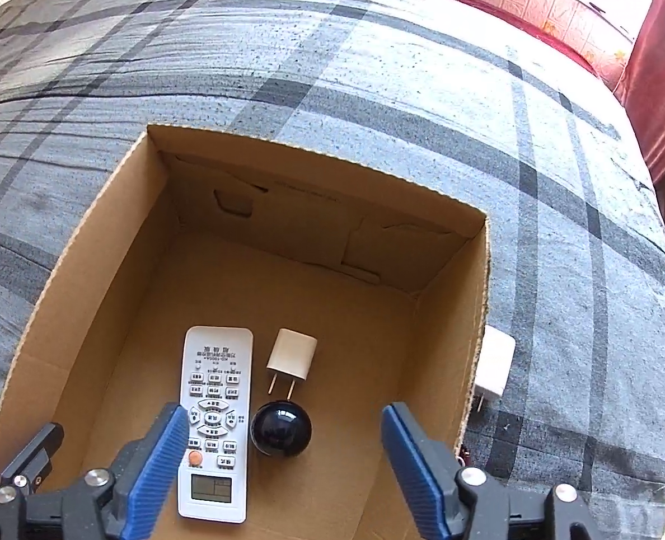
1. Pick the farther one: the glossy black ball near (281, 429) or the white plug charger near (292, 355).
the white plug charger
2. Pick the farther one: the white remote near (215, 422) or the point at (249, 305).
the point at (249, 305)
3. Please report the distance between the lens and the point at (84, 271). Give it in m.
around 0.153 metres
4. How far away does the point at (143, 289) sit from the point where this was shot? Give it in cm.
around 23.8 centimetres
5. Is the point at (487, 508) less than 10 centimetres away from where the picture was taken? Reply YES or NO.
YES
